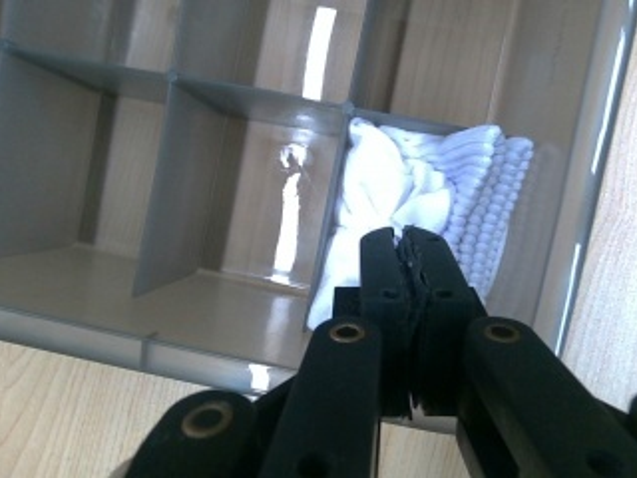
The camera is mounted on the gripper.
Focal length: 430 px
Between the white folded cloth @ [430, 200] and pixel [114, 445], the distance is eighteen centimetres.
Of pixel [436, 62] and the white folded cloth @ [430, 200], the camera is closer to the white folded cloth @ [430, 200].
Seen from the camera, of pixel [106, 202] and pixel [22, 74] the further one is pixel [106, 202].
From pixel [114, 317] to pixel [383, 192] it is nine centimetres.
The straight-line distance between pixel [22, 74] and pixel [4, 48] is one centimetre.
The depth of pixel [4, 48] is fifteen centimetres.
